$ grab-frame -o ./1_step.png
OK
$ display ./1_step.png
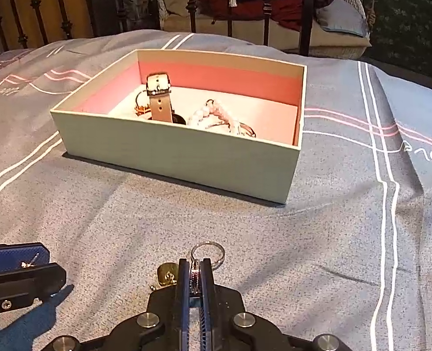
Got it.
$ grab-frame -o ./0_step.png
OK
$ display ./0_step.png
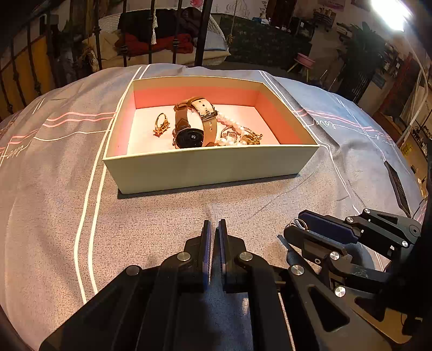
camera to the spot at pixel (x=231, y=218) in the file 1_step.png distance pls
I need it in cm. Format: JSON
{"answer_cm": 17.2}
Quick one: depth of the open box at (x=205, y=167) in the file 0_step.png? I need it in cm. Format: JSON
{"answer_cm": 13.0}
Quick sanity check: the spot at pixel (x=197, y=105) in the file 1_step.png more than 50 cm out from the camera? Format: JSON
{"answer": false}
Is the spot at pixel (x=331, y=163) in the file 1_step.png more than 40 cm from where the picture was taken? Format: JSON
{"answer": false}
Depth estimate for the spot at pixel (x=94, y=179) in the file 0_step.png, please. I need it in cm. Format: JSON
{"answer_cm": 13.2}
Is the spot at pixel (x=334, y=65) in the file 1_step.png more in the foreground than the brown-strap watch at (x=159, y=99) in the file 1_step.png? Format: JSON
{"answer": false}
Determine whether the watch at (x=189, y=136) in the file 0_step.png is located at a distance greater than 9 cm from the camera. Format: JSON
{"answer": true}
